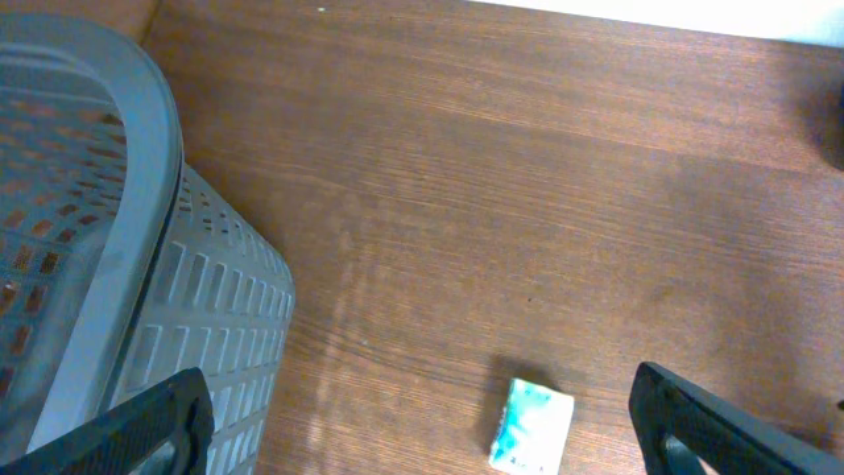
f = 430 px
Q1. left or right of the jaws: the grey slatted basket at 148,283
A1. left

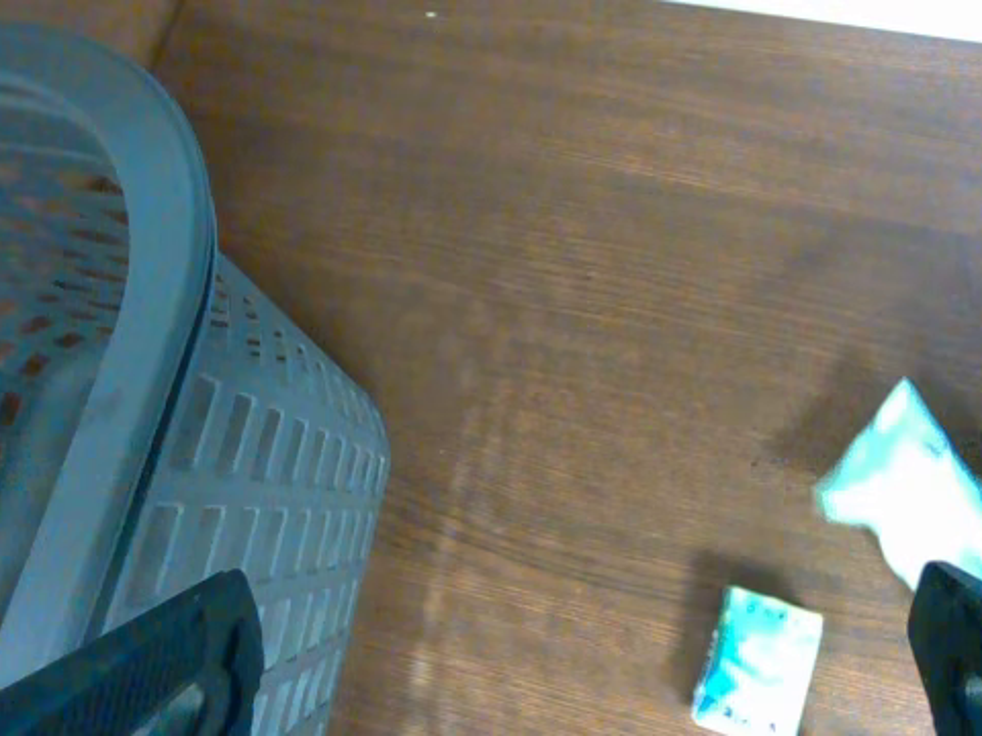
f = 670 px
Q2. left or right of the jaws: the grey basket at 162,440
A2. left

